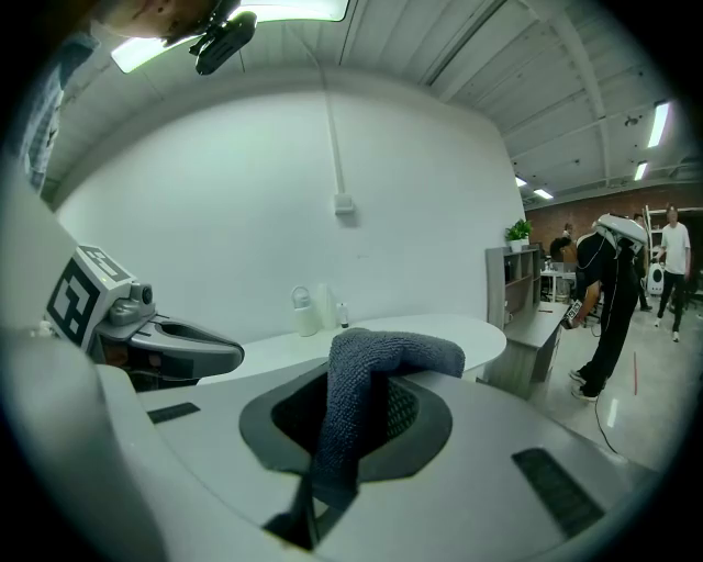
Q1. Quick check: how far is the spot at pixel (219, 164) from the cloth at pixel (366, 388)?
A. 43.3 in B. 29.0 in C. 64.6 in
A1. A

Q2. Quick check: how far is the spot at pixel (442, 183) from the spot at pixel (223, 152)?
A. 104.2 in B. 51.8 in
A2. B

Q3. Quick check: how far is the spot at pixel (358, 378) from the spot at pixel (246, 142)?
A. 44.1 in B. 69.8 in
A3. A

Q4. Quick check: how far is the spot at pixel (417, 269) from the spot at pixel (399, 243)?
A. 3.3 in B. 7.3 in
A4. B

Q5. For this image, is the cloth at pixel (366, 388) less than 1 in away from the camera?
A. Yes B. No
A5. B

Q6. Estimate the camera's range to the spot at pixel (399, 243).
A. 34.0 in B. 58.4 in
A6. A

